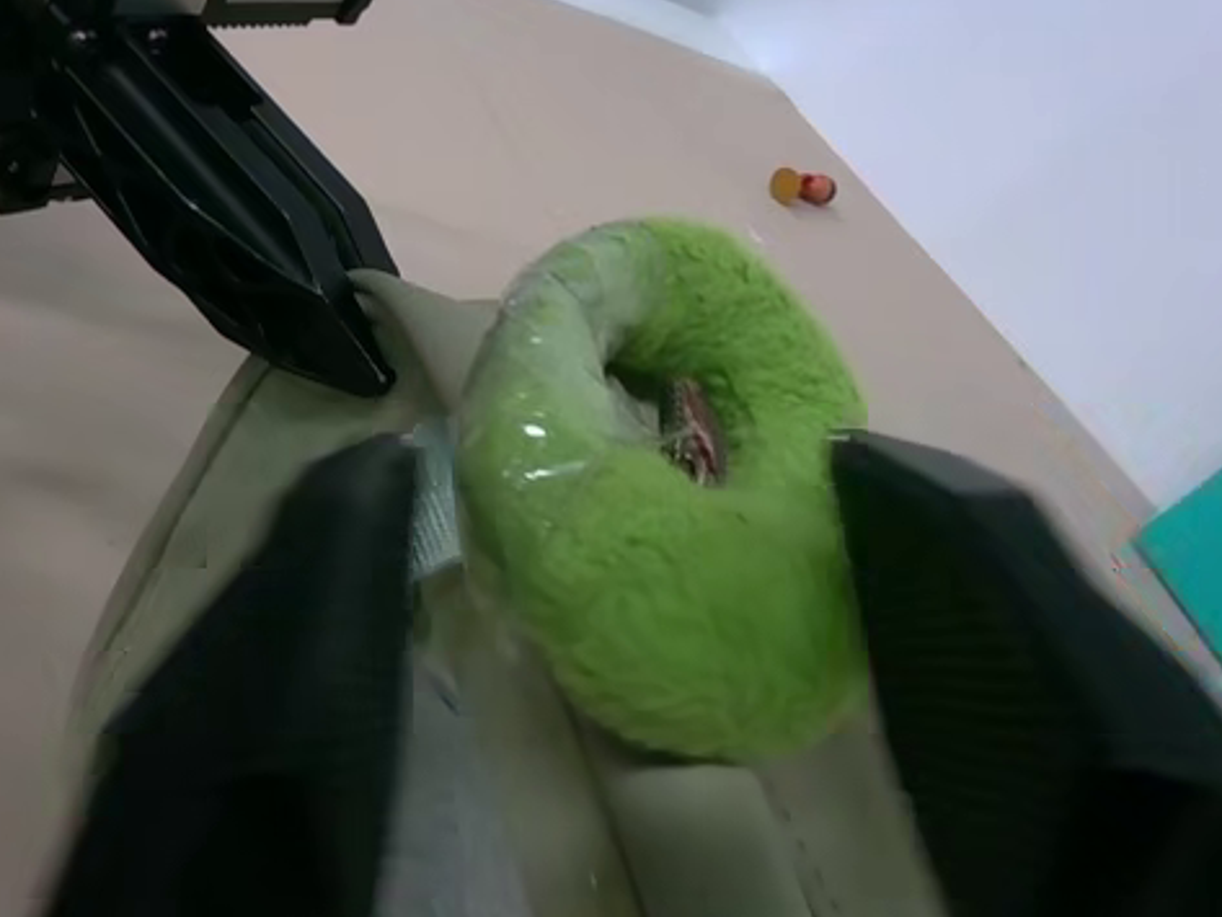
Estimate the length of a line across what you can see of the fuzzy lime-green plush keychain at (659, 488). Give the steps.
Actual size ≈ 3.8 cm
Edge pixels: (460, 487), (832, 490)
Size in pixels = sqrt((832 - 460)^2 + (490 - 487)^2) = 372 px
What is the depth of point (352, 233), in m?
0.163
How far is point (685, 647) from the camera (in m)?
0.092
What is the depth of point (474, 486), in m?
0.101
